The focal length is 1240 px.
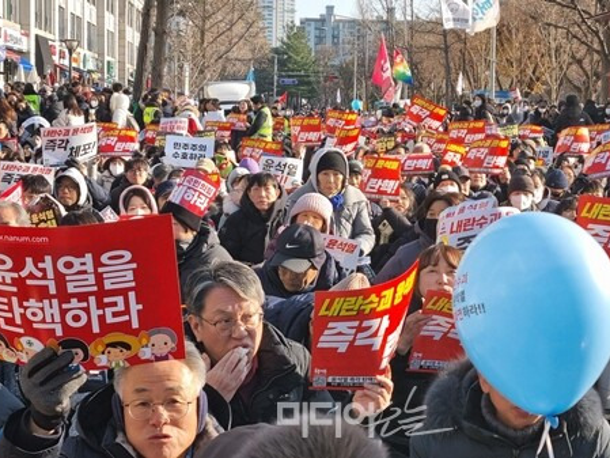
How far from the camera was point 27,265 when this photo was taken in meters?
3.94

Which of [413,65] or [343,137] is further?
[413,65]

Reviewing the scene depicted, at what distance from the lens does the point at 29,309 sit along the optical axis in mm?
3968

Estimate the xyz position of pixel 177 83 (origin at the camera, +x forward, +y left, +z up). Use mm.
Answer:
(68450, 7012, 7988)

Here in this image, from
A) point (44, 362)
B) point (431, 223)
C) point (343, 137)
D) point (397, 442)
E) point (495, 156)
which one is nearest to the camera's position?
point (44, 362)

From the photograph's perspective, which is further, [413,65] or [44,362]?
[413,65]

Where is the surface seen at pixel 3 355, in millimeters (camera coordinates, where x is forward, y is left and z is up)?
(4018, 968, -406)

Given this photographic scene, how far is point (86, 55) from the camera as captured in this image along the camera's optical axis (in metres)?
78.5

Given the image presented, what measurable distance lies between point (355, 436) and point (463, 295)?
1.35 m

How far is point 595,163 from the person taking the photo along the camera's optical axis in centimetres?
1298

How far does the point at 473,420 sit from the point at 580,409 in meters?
0.31

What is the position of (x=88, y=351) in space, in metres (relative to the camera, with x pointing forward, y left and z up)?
(3.93, 0.68, -0.38)

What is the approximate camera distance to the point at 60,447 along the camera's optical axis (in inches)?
139

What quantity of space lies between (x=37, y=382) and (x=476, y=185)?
10232 mm

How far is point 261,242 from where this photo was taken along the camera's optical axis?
9015 mm

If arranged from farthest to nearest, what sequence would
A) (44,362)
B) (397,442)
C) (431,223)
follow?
(431,223) > (397,442) > (44,362)

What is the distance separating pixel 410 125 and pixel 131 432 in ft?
60.9

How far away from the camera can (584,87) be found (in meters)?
69.2

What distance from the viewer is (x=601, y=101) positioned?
1916 inches

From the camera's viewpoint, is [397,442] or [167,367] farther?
[397,442]

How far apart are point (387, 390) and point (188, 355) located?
0.99m

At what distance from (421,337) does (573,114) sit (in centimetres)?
1918

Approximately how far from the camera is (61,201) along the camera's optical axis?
10084 millimetres
